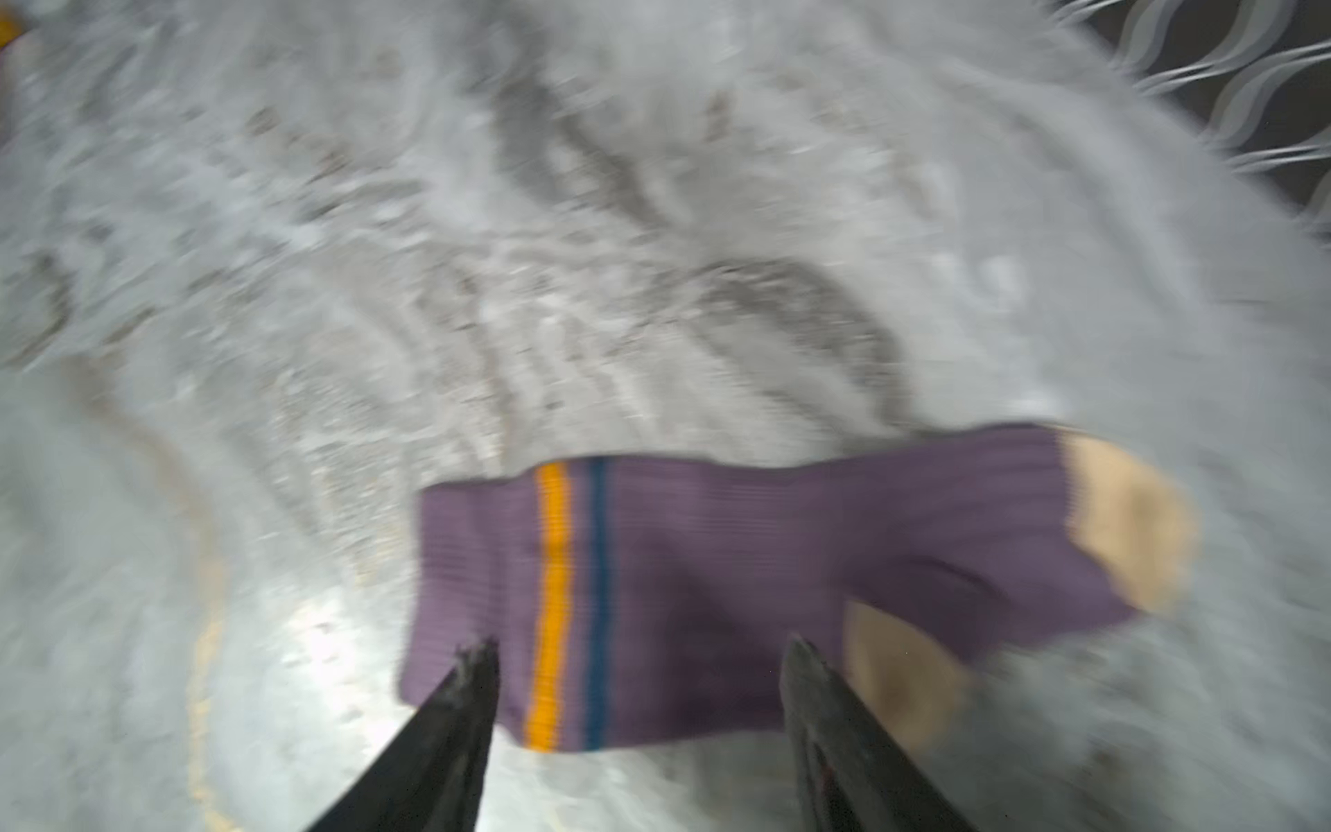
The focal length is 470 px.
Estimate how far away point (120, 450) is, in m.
0.186
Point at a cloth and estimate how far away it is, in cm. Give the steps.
Pixel: (640, 573)
Edge pixels: (413, 627), (1164, 567)
Size in pixels = √((1164 - 413)² + (627 - 567)²) = 753 px
Real size ≈ 33.8 cm
Distance from the camera = focal length · real size / size in pixels = 470 · 33.8 / 753 = 21.1 cm
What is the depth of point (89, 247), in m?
0.211
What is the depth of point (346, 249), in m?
0.225
